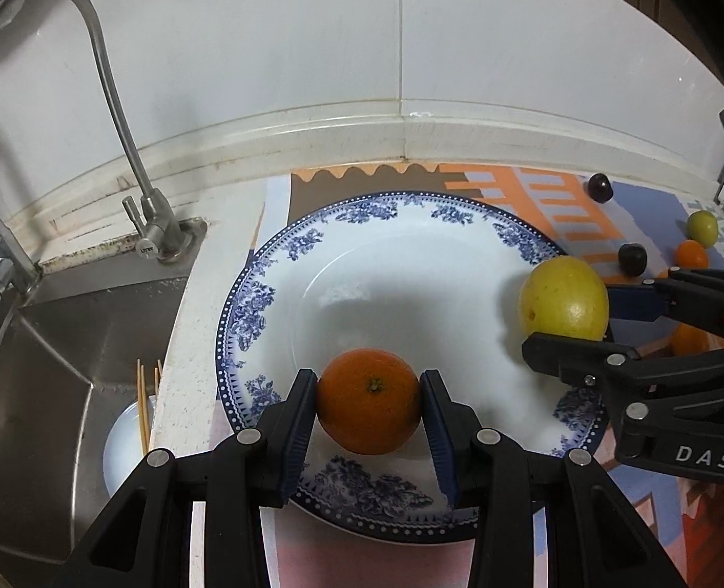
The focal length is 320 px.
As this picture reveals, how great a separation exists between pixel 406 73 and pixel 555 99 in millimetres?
170

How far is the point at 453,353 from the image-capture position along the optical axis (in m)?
0.151

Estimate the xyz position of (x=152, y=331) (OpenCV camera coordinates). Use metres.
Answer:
(-0.212, 0.037, 0.266)

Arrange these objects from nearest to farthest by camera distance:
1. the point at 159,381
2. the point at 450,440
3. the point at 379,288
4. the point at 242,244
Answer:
1. the point at 450,440
2. the point at 379,288
3. the point at 242,244
4. the point at 159,381

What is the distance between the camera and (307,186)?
25.4 cm

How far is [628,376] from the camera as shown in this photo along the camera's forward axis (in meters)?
0.070

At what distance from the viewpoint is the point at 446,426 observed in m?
0.081

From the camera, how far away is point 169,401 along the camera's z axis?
141mm

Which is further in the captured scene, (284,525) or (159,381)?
(159,381)

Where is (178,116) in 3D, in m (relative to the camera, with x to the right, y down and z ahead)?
(-0.179, -0.173, 0.233)

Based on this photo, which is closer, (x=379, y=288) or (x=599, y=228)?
(x=379, y=288)

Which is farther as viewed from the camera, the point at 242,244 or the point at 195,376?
the point at 242,244

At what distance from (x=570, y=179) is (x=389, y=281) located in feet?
0.833

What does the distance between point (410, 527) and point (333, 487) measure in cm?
3.3

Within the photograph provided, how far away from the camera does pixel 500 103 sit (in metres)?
0.256

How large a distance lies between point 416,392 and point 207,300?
14.6 centimetres

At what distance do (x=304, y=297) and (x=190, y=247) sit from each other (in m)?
0.137

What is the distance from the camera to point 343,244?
0.200m

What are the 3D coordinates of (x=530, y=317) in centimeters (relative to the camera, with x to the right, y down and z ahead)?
(7.4, 1.0, 12.4)

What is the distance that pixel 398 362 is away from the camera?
111mm

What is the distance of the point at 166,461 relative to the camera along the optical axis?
0.061m

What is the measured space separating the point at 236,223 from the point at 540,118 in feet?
1.069

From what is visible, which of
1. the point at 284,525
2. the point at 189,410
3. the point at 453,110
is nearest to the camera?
the point at 284,525
